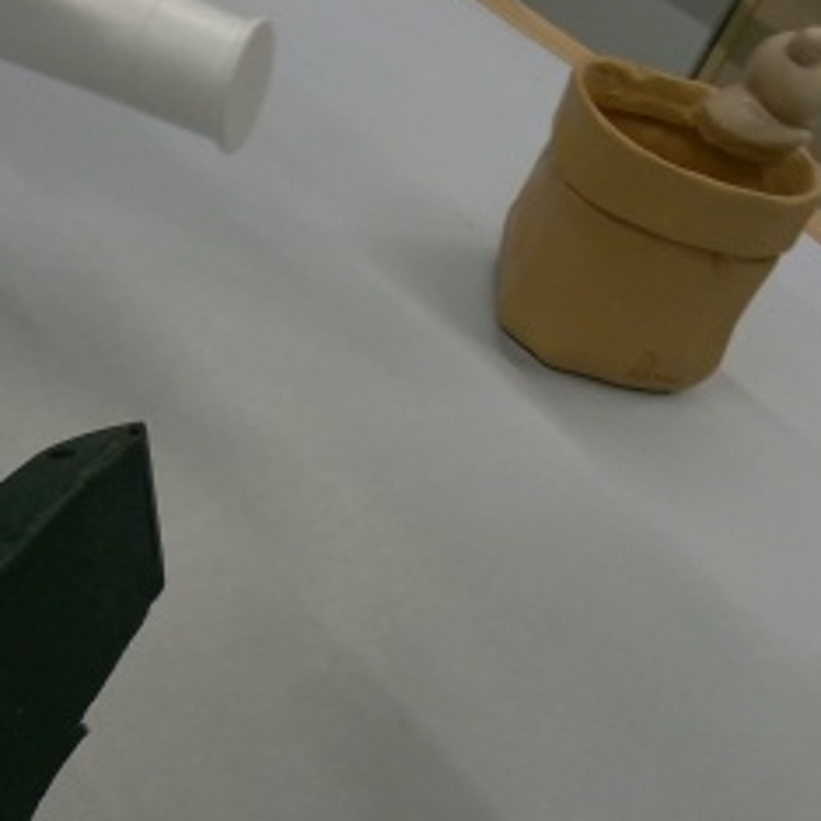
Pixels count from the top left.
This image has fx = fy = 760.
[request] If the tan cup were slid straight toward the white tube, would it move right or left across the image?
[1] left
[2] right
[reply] 1
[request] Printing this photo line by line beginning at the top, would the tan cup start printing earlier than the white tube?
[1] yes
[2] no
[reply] 2
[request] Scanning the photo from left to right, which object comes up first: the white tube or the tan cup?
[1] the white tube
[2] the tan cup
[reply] 1
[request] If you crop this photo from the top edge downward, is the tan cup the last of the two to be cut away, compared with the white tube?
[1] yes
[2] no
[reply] 1
